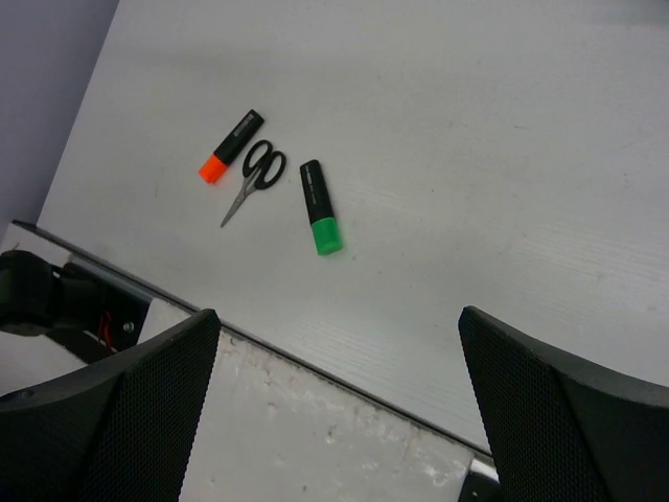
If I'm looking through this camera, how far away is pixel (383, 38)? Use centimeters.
44.8 cm
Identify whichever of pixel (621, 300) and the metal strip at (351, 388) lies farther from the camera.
The metal strip at (351, 388)
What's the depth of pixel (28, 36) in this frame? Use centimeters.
64.5 cm
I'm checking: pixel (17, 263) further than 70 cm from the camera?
No
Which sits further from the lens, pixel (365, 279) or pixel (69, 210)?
Pixel (69, 210)
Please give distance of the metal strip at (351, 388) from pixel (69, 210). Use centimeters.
55.1 cm
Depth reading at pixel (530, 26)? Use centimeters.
37.8 cm
